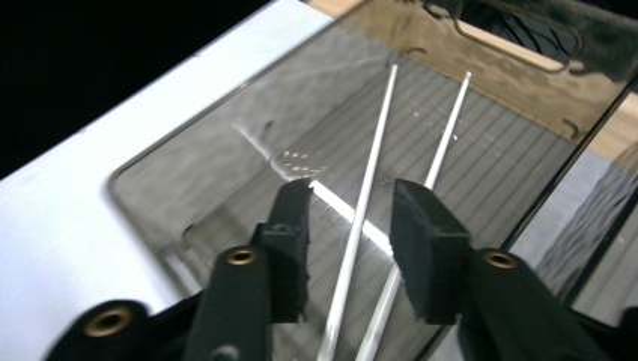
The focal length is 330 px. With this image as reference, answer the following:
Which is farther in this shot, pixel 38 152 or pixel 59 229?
pixel 38 152

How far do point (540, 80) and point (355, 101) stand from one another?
13.3cm

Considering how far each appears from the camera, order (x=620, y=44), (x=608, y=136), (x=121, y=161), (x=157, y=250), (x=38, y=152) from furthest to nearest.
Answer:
(x=38, y=152)
(x=121, y=161)
(x=608, y=136)
(x=620, y=44)
(x=157, y=250)

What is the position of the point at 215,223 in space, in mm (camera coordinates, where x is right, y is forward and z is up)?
(-71, 227, -30)

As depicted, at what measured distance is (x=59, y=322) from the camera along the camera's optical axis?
0.679 feet

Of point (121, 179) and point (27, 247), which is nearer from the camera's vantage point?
point (121, 179)

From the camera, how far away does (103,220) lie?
0.241 m

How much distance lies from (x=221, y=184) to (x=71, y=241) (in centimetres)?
12.1

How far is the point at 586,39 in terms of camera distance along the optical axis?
0.195m

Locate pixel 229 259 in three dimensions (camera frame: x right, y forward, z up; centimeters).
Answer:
(-1.8, 6.8, -1.6)

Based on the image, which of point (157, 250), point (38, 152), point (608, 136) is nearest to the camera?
point (157, 250)

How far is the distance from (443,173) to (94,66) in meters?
0.367

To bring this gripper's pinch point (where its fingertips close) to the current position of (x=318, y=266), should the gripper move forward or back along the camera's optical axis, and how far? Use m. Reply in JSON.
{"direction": "forward", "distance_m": 0.092}

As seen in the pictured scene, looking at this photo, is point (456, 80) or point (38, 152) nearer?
point (456, 80)

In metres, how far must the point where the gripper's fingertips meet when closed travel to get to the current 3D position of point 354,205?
0.111

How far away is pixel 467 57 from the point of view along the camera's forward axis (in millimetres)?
262

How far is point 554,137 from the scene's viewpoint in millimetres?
230

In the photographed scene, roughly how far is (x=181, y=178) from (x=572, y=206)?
0.242 meters

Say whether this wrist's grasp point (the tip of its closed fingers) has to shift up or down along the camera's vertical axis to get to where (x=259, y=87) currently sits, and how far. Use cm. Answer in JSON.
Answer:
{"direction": "up", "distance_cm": 6.2}

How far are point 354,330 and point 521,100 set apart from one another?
0.206 meters

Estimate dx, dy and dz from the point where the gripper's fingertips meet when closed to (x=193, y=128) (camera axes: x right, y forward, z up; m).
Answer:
(-0.077, 0.067, 0.035)

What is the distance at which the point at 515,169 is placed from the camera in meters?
0.222

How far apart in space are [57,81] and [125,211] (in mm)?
271

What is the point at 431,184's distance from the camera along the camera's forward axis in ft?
0.727

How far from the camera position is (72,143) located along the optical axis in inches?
11.10

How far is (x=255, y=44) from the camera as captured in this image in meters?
0.320

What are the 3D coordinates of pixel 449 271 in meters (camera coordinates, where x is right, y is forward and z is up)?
(0.029, 0.072, -0.020)
